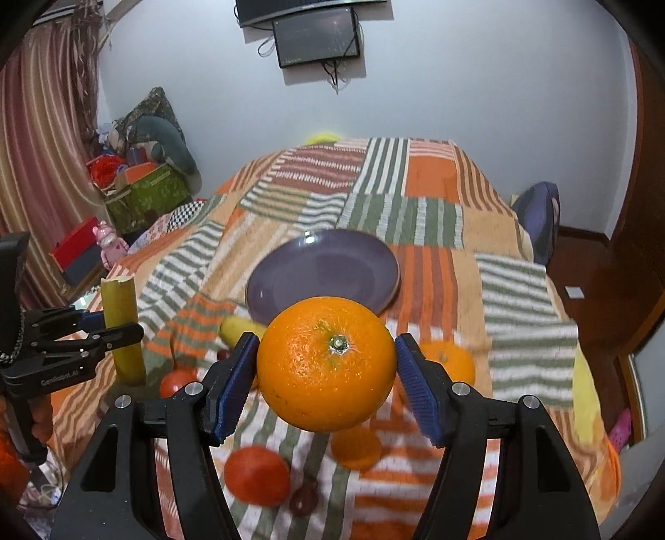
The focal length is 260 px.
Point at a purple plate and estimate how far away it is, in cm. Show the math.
Position in the image: (291, 270)
Edges: (247, 281), (399, 267)
Span in pixels = sqrt((399 - 247)^2 + (281 - 267)^2) = 153 px
Physical span ≈ 19.5 cm
Distance = focal length * physical span / span in pixels = 260 * 19.5 / 153 = 33.1 cm
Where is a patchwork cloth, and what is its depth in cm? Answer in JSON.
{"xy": [420, 232], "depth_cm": 40.6}
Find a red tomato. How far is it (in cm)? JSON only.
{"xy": [256, 476], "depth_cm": 12.6}
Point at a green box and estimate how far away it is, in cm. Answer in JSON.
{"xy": [148, 195], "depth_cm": 118.5}
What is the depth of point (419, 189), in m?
0.460
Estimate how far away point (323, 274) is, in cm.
32.8
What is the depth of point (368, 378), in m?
0.091
